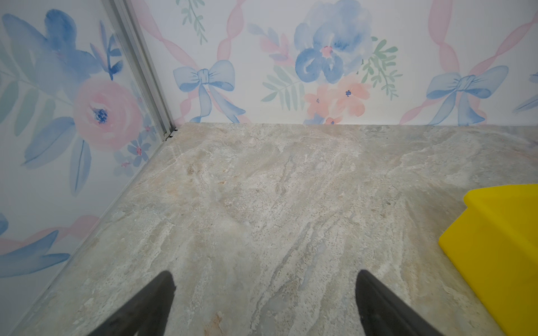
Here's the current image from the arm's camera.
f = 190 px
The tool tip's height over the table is 12.5 centimetres.
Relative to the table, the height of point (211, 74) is 10.1 centimetres.
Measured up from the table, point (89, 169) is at 3.0 centimetres.
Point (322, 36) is 16.1 centimetres above the table.
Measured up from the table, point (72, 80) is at 14.4 centimetres.
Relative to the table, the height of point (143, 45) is 16.0 centimetres.
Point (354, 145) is 0.0 centimetres above the table.
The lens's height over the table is 22.5 centimetres.
